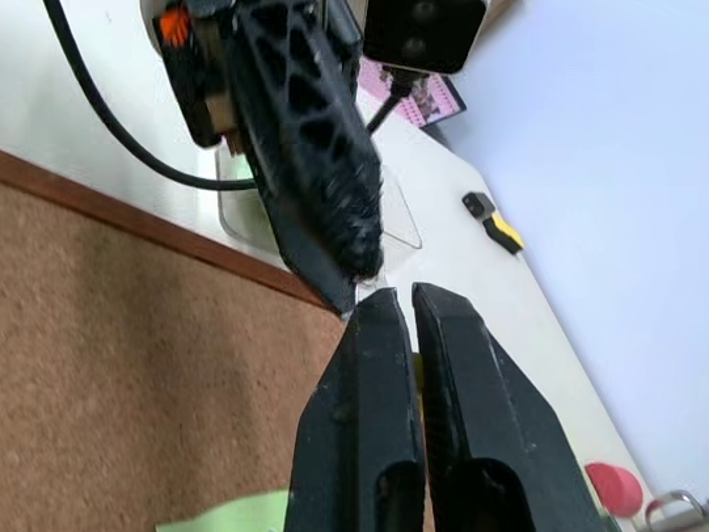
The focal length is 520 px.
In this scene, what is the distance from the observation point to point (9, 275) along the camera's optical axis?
201mm

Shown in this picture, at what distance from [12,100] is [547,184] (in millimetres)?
805

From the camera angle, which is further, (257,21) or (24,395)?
(24,395)

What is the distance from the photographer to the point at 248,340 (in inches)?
10.64

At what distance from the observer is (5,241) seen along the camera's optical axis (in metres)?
0.208

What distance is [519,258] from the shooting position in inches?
30.47

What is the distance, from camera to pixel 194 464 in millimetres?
208

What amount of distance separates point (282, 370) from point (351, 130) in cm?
18.2

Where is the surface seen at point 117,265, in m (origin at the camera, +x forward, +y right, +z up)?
(0.240, -0.111, 0.000)

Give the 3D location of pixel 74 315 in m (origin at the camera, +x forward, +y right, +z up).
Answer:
(0.210, -0.115, -0.020)

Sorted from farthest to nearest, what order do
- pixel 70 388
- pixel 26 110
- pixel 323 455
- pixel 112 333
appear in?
1. pixel 26 110
2. pixel 112 333
3. pixel 70 388
4. pixel 323 455

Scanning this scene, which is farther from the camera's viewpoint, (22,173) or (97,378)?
(22,173)

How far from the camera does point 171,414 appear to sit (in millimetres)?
214

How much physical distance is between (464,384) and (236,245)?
268 millimetres

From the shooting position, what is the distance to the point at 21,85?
10.67 inches

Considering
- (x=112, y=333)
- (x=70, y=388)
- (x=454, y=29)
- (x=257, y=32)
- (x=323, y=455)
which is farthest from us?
(x=112, y=333)

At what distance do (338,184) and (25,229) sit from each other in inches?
6.66

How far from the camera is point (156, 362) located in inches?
8.81

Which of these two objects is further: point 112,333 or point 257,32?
point 112,333

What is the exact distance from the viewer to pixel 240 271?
0.966 ft

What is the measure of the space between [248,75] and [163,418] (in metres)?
0.147

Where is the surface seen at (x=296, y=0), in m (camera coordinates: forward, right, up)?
(0.130, -0.015, 0.068)

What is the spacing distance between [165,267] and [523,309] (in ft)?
1.620
